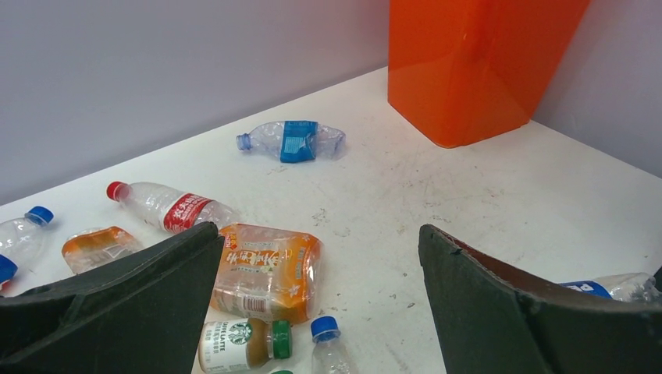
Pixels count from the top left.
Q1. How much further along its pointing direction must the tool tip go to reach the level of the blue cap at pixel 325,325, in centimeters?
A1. About 3.8cm.

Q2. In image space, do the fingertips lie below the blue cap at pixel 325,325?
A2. No.

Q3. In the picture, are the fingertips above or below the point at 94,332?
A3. Above.

